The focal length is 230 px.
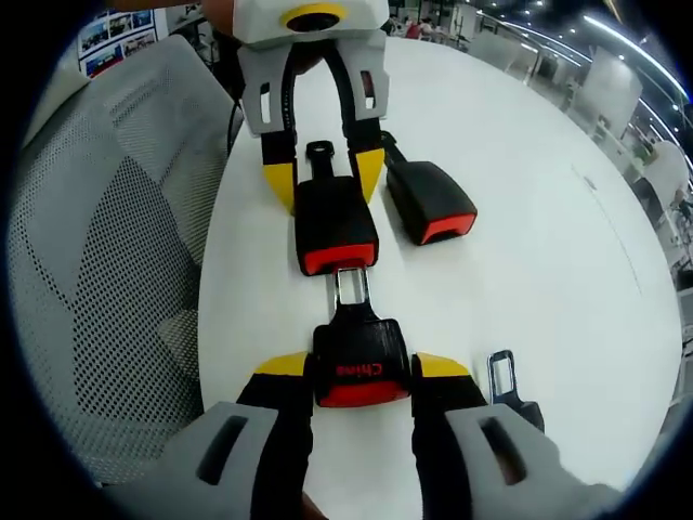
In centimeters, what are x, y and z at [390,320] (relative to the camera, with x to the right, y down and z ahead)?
(2.1, 3.5, 12.9)

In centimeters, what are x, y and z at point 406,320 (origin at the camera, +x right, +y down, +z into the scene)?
(3.5, 3.9, 14.4)

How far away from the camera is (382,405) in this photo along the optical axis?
0.381 feet

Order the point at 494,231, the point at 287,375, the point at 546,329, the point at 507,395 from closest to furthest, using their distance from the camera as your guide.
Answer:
the point at 287,375 < the point at 507,395 < the point at 546,329 < the point at 494,231

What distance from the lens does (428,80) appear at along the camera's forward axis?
399 mm

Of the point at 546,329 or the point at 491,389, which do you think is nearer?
the point at 491,389

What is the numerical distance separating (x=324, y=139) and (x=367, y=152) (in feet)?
0.40

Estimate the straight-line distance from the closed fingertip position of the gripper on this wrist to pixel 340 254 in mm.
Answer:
68

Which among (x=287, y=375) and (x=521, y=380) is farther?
(x=521, y=380)

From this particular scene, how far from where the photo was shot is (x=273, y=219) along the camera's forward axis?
0.596 feet

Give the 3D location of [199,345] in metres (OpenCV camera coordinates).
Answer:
(-0.106, 0.058, 0.125)

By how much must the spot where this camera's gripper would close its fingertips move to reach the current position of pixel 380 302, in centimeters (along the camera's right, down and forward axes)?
(1.4, -3.4, 2.4)

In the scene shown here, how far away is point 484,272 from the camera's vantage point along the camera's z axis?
16.5cm

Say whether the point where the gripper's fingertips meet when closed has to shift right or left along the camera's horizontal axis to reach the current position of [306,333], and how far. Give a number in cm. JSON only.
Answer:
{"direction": "left", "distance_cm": 3.3}

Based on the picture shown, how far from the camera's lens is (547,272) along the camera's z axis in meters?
0.17

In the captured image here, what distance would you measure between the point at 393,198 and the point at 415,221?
3.8cm

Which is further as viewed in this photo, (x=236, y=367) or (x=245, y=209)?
(x=245, y=209)

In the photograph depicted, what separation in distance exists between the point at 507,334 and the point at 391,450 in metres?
0.12

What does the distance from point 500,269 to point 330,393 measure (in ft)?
0.53

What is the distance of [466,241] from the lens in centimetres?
17.9

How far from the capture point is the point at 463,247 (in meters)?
0.18

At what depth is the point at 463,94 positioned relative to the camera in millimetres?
367

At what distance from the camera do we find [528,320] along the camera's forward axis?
0.472 feet

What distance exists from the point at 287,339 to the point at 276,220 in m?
0.10

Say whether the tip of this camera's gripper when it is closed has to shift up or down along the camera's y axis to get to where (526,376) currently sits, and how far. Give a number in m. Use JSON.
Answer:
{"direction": "down", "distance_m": 0.026}

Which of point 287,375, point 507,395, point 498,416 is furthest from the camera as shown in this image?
point 507,395

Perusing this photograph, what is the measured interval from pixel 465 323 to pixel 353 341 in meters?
0.08
